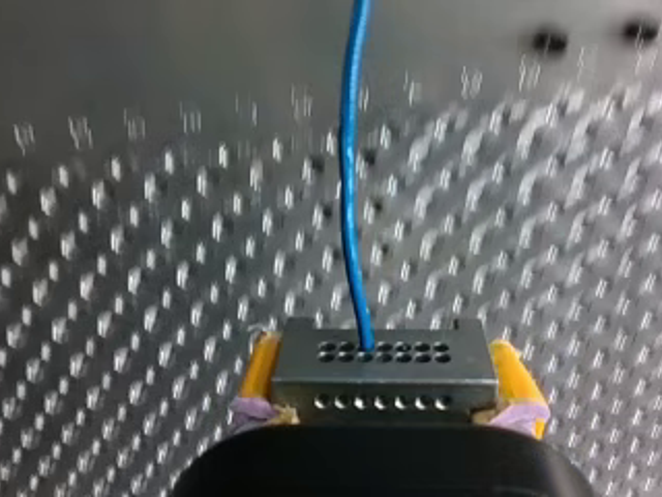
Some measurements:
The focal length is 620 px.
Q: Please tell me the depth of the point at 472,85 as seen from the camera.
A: 8.4 in
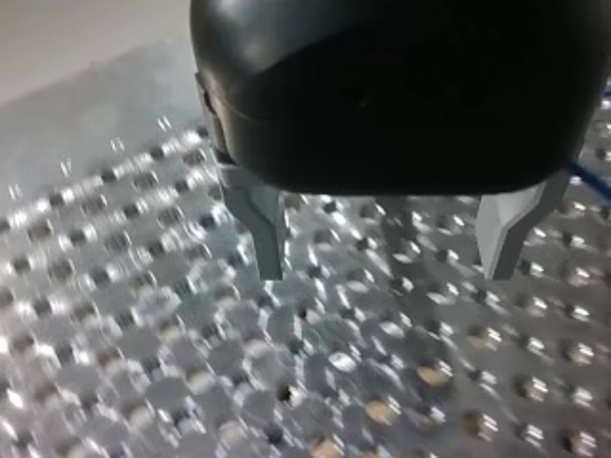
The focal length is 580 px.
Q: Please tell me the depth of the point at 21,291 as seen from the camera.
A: 7.8 in
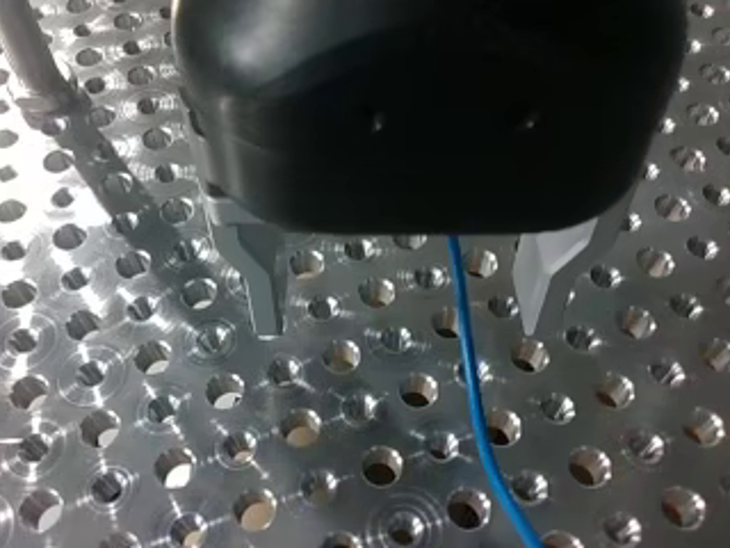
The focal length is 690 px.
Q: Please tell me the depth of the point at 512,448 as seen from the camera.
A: 6.0 in
